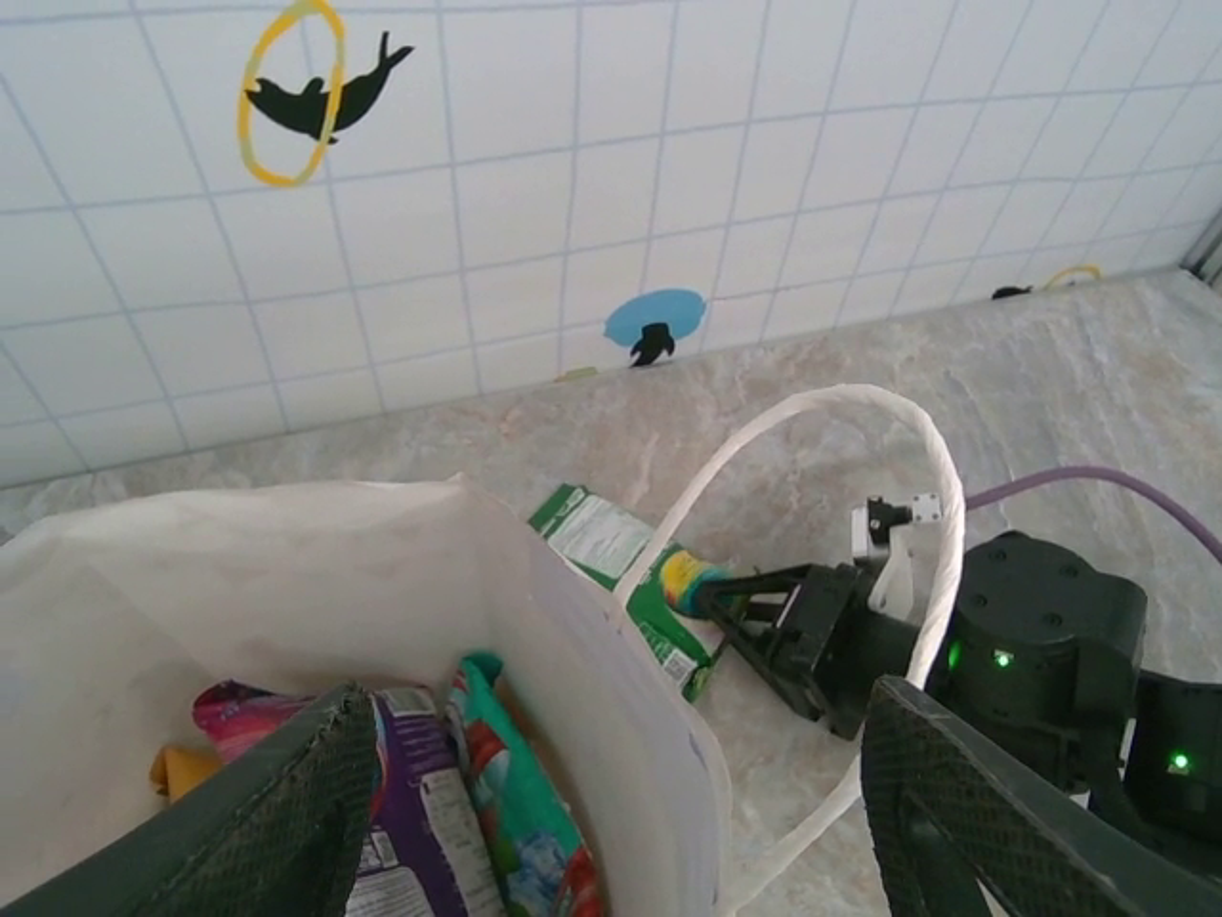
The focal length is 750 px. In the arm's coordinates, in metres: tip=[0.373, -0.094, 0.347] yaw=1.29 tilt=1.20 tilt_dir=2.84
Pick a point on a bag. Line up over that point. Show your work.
Bag: at (413, 851)
Spot straight below the gripper: below the image
Gap right in the image ≈ -0.060 m
Gap up in the image ≈ 0.031 m
Image right, in the arm's axes = (cos(yaw), sin(yaw)) = (cos(1.29), sin(1.29)) = (0.277, 0.961)
Image up, in the arm's axes = (-sin(yaw), cos(yaw)) = (-0.961, 0.277)
Move = gap right × image right + gap up × image up = -0.060 × (0.277, 0.961) + 0.031 × (-0.961, 0.277) = (-0.046, -0.049) m
Target = tip + move = (0.373, -0.094) + (-0.046, -0.049) = (0.327, -0.143) m
Distance to move = √((-0.046)² + (-0.049)²) = 0.067 m
Lined up already (within 0.02 m)? 0.067 ≥ 0.02, so no
